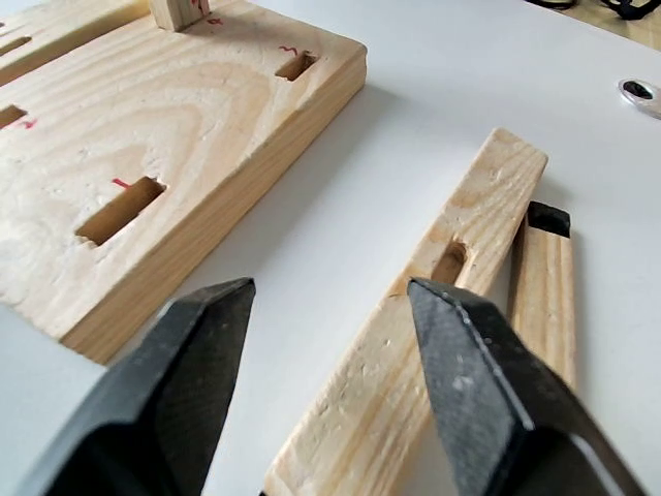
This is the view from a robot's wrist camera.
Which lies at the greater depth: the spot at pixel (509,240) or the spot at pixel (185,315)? spot at pixel (509,240)
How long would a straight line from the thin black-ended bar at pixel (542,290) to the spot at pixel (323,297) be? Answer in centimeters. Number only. 10.2
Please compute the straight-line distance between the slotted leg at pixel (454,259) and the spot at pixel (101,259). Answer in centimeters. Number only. 14.5
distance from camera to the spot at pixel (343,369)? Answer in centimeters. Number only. 11.0
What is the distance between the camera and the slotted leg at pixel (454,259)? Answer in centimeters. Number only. 14.3
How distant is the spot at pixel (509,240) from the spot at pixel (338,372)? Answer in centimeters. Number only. 10.2
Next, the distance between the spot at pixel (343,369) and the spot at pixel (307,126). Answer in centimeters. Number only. 13.9
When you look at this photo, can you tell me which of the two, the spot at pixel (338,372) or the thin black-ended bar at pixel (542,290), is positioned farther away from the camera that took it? thin black-ended bar at pixel (542,290)
